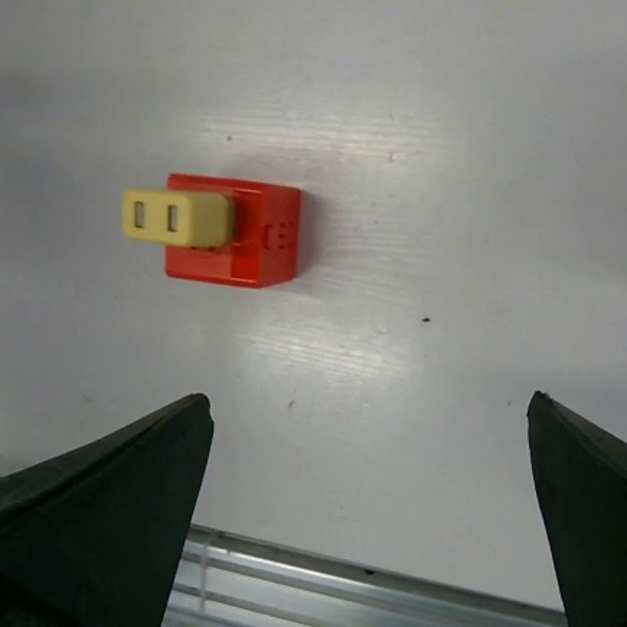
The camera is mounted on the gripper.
In image coordinates, the gripper lies on the following side of the yellow plug: right.
Keeping the gripper fixed, to line up with it the red block at (261, 255) would have to be pushed in this view to the right.
